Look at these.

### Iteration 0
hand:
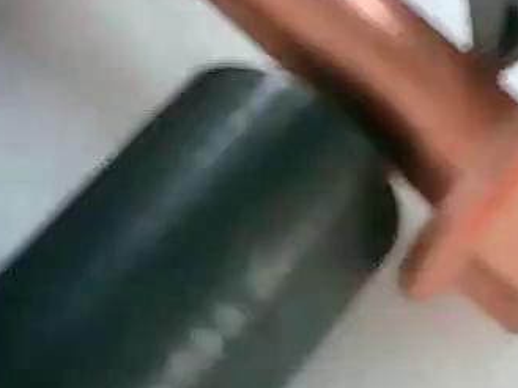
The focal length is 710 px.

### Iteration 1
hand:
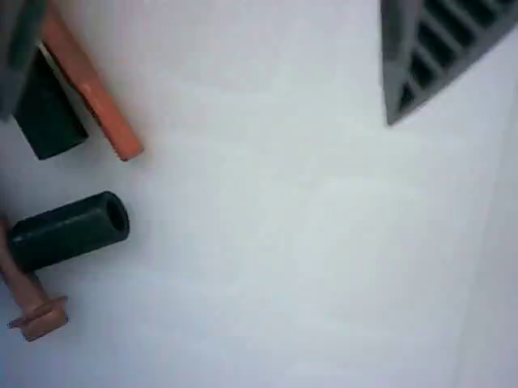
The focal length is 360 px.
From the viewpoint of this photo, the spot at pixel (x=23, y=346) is 22 cm away.

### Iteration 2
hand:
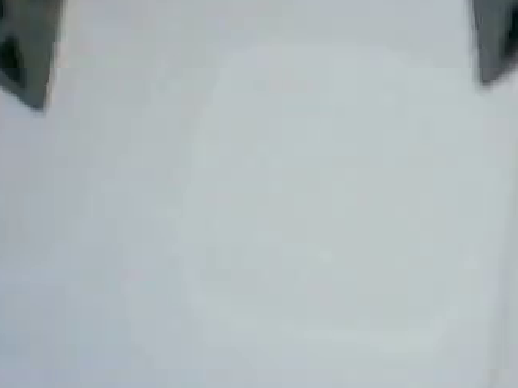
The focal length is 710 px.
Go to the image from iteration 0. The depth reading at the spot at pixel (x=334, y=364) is 15 cm.
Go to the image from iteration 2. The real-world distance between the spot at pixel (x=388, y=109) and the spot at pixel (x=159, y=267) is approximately 11 cm.
